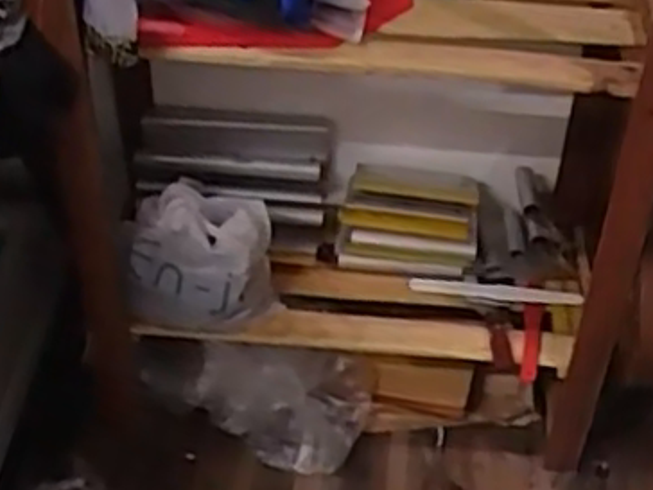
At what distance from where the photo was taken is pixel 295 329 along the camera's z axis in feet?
5.586

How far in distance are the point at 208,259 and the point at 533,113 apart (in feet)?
1.952

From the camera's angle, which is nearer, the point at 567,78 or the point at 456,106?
the point at 567,78

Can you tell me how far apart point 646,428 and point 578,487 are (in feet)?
0.628

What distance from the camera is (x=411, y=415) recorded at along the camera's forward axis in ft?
6.315

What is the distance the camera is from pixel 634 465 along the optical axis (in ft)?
6.118

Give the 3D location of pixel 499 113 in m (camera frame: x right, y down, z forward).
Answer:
(0.286, -0.217, 1.765)

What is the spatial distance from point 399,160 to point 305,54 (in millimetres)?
556

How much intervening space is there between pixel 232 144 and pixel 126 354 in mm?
392

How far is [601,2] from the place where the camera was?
59.40 inches

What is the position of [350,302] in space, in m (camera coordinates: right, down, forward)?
(0.040, 0.095, 1.763)

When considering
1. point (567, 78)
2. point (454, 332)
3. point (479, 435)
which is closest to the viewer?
point (567, 78)

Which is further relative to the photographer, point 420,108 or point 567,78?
point 420,108

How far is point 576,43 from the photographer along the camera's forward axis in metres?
1.410

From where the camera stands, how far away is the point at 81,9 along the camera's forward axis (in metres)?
1.293

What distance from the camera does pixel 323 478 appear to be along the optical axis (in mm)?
1831

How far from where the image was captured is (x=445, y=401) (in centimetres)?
190.8

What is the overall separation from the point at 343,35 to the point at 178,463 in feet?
2.735

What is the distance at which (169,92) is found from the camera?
1.788m

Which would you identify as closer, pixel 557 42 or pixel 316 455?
pixel 557 42

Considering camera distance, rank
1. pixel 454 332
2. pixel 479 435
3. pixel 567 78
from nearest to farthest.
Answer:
1. pixel 567 78
2. pixel 454 332
3. pixel 479 435

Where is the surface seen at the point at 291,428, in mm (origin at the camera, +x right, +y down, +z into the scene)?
(-60, 313, 1829)

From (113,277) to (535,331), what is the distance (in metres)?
0.683
